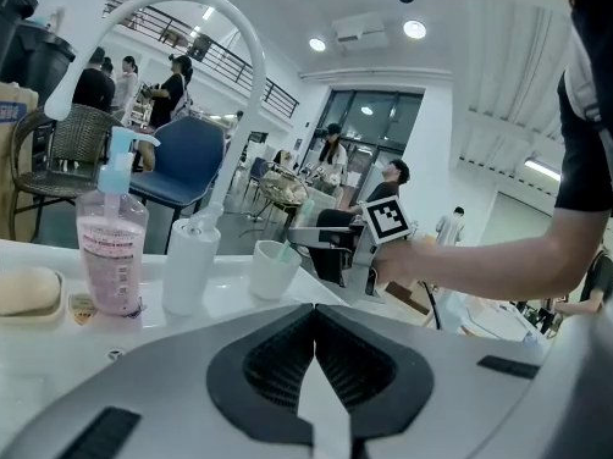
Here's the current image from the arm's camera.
How long is the cup seen at (274, 266) at its longest point?
Options: 6.8 centimetres | 9.9 centimetres
Answer:
9.9 centimetres
Give me the width of the cup seen at (274, 266), please.
Options: 14.1 centimetres | 7.0 centimetres | 9.9 centimetres | 20.0 centimetres
Answer:
7.0 centimetres
Which is the closer of the two, the white bottle seen at (188, 264) or the cup seen at (274, 266)?
Options: the white bottle | the cup
Answer:
the white bottle
In the actual world, the cup seen at (274, 266) is how far from the white bottle seen at (188, 264)?
Options: 12.8 centimetres | 21.7 centimetres
Answer:
12.8 centimetres
